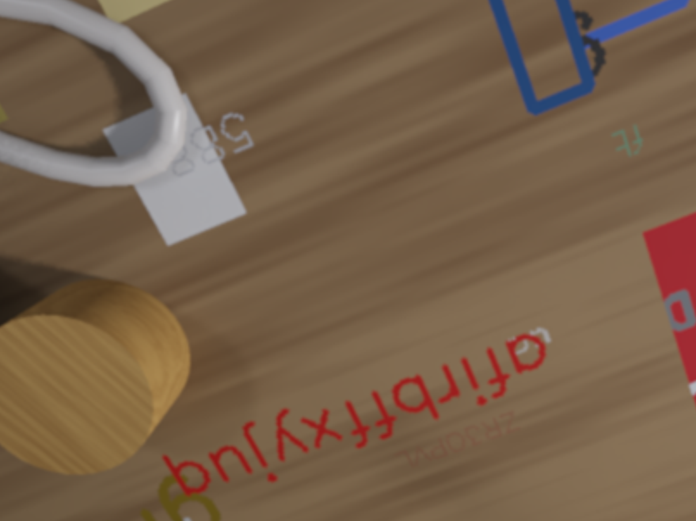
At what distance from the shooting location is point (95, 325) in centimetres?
14.5

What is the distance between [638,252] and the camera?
0.493 feet

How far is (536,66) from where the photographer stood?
0.142m

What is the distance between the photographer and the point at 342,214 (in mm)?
156

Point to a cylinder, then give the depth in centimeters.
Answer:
[80,376], 14.8 centimeters

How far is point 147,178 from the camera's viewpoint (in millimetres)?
159

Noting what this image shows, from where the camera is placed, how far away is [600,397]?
6.35 inches
